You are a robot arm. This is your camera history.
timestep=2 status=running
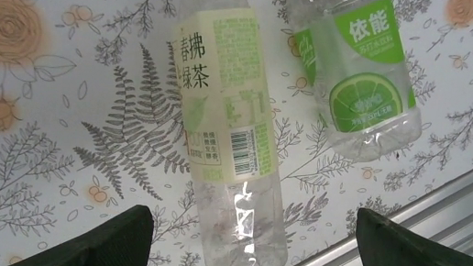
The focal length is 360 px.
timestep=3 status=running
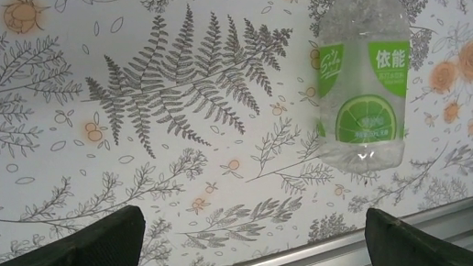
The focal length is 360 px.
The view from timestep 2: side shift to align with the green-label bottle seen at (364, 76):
right: 2.7 inches
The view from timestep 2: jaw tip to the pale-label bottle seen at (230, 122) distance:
2.9 inches
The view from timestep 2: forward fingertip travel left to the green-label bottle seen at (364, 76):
4.2 inches
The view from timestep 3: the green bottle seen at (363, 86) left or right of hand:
right
